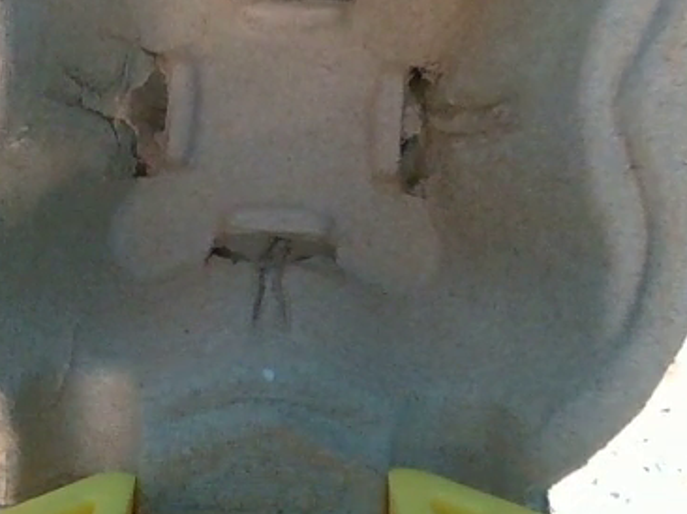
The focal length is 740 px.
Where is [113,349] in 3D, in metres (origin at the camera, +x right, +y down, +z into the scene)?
(-0.031, 0.012, 0.096)

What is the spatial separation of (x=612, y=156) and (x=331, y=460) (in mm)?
51

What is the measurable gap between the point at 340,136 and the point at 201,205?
2.8 centimetres

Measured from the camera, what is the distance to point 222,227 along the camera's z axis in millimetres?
127

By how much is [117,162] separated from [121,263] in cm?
1.7

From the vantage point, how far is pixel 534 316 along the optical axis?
0.105 m

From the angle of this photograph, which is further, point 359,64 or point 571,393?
point 359,64

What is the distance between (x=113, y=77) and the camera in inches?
4.56

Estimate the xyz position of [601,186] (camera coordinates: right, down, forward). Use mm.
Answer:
(32, -9, 97)

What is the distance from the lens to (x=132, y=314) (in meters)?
0.105

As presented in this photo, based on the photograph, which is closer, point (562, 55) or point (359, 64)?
point (562, 55)

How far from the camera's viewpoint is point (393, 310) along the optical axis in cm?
11.4

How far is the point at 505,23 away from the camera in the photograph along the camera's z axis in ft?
0.376

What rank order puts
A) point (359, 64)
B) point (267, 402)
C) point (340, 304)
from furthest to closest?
point (359, 64) > point (340, 304) > point (267, 402)

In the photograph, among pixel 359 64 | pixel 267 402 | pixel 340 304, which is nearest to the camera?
pixel 267 402

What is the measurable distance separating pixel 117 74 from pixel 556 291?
0.076 metres

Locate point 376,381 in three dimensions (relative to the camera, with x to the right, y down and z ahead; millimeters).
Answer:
(4, 16, 96)

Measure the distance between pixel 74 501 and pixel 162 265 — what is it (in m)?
0.049

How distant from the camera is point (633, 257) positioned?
0.095 metres

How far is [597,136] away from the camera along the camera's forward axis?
9.7 cm

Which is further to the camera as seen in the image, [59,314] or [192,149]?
[192,149]

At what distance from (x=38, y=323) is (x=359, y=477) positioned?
0.153 feet

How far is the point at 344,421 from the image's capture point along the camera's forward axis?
91 millimetres
